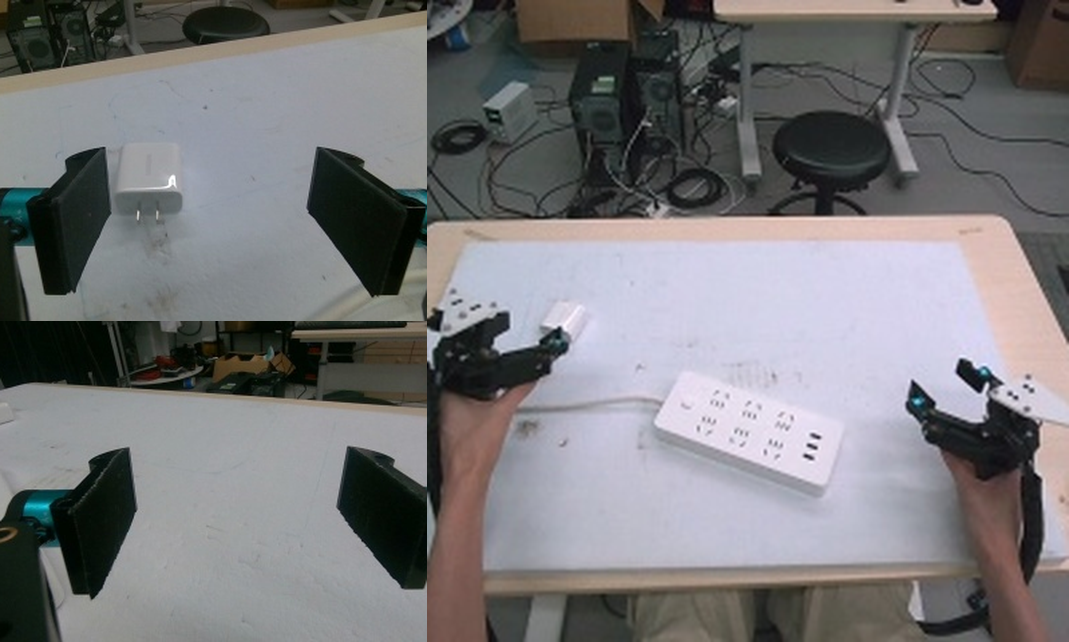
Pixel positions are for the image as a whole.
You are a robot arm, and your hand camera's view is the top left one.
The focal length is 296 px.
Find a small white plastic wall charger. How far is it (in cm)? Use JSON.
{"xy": [147, 178], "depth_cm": 20.4}
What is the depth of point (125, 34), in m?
1.825
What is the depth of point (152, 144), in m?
0.229
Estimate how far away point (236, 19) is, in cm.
103.3
